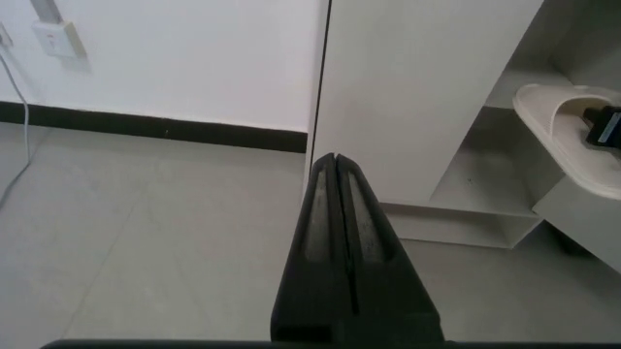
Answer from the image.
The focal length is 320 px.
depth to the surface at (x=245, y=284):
59.5 centimeters
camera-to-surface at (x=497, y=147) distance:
70.2 centimeters
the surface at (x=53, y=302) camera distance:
55.5 centimeters
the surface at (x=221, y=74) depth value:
68.6 centimeters
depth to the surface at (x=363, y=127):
46.6 centimeters
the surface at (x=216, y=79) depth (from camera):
69.5 centimeters
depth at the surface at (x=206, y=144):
78.6 centimeters
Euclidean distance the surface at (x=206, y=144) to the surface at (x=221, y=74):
18.8 centimeters
